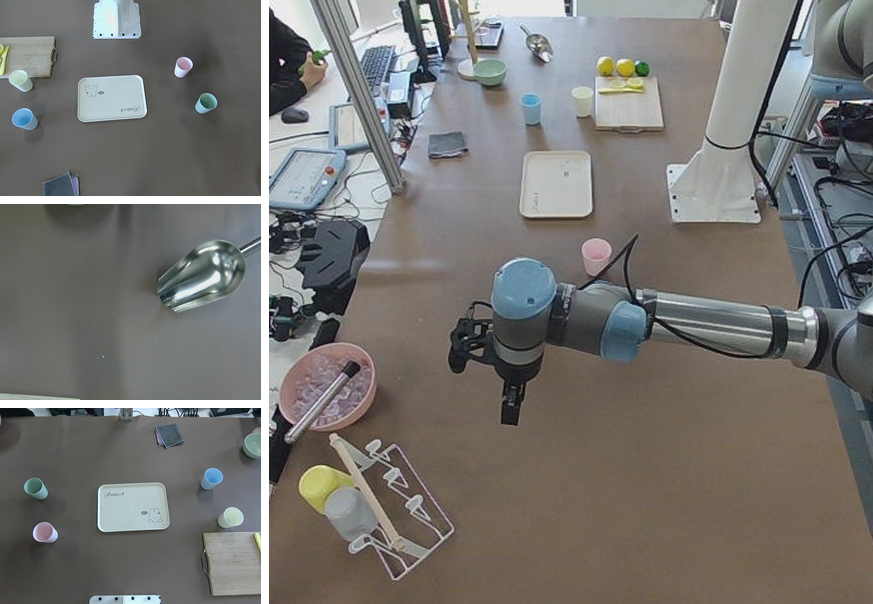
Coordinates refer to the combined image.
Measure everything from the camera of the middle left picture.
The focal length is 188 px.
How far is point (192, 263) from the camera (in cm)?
32.2
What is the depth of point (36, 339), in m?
0.362
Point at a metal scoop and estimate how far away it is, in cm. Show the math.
Location: (203, 275)
Opposite edges: (201, 244), (221, 298)
Apparent size = √((221 - 201)² + (298 - 244)²) = 58 px
Actual size ≈ 9.8 cm
Depth = focal length × actual size / apparent size = 188 × 9.8 / 58 = 31.8 cm
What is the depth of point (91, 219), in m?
0.354
